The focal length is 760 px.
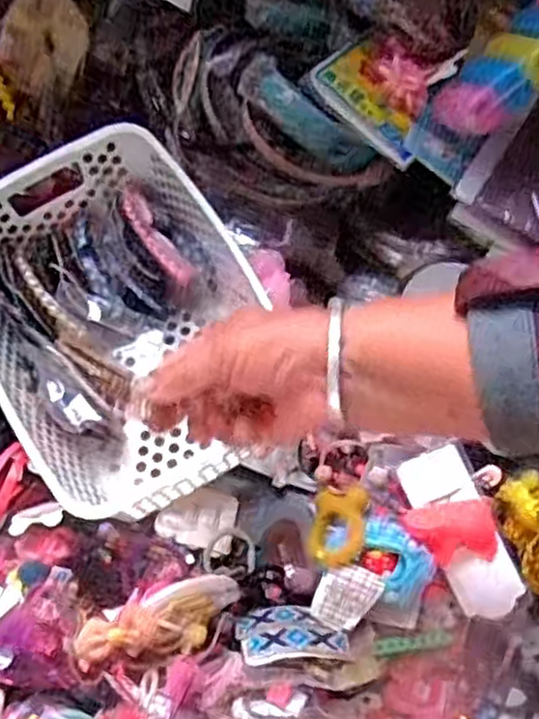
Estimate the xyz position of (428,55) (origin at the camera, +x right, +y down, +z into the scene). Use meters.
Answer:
(0.129, -0.245, 0.640)

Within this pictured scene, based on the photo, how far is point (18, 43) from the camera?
2.554 feet

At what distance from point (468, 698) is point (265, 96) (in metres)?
0.477

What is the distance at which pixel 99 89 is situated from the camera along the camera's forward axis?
80.6cm

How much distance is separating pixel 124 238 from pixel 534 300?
39.2 cm

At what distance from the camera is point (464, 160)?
62.9 cm

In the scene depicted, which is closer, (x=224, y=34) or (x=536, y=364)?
(x=536, y=364)

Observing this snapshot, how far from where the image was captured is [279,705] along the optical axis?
0.494 metres

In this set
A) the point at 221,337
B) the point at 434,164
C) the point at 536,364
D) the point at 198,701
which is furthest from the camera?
the point at 434,164

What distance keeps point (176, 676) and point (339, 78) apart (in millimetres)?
473

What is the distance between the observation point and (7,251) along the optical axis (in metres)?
0.646

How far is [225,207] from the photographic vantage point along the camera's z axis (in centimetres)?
68.9

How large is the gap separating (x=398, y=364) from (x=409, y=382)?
1.0 centimetres

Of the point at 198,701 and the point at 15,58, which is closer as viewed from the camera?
the point at 198,701

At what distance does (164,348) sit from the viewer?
2.142 ft

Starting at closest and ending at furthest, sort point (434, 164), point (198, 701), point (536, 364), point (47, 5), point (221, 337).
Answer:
point (536, 364) < point (221, 337) < point (198, 701) < point (434, 164) < point (47, 5)

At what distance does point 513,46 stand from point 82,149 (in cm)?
34.9

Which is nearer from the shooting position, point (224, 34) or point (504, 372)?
point (504, 372)

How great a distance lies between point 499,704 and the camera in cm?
53.6

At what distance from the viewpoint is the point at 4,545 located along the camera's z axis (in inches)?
23.07

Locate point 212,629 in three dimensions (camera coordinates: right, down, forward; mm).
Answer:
(-42, 199, 540)

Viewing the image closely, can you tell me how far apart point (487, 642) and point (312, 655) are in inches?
5.52

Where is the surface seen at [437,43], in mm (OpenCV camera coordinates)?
(135, -253, 636)
